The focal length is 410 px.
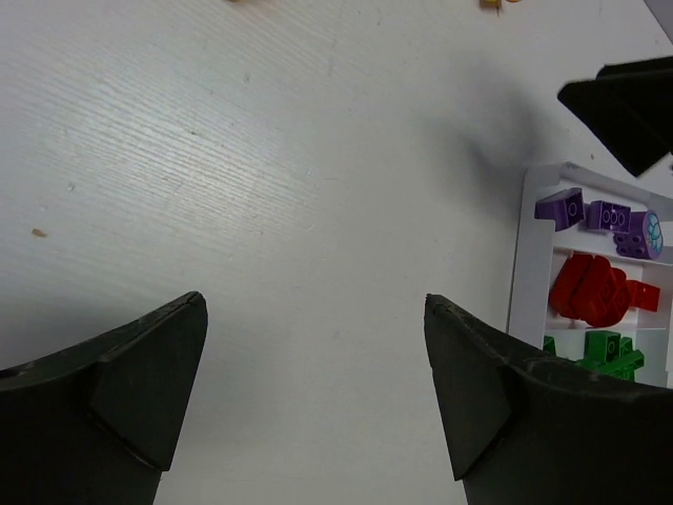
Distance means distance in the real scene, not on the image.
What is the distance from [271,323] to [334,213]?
0.303ft

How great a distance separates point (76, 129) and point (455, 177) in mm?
288

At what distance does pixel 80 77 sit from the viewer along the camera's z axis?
8.77 inches

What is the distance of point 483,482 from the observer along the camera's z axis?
0.092m

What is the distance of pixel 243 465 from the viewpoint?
285mm

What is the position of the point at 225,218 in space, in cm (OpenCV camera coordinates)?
(-6.7, -2.5, 26.8)

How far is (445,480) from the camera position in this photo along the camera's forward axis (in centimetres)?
38.5

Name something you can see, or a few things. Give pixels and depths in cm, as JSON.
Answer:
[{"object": "tray", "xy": [529, 263], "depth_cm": 39.6}]

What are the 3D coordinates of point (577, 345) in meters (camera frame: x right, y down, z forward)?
(0.287, 0.103, 0.471)

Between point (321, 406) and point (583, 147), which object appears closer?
point (321, 406)

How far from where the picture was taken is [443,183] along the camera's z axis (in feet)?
1.174

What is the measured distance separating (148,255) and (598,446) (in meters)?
0.241

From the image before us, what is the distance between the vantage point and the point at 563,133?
0.438 meters

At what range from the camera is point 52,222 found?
0.727 feet

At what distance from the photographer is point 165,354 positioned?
113 mm

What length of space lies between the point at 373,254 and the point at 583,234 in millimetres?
287

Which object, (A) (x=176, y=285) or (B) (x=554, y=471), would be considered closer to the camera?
(B) (x=554, y=471)

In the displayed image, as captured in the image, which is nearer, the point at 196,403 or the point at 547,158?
the point at 196,403
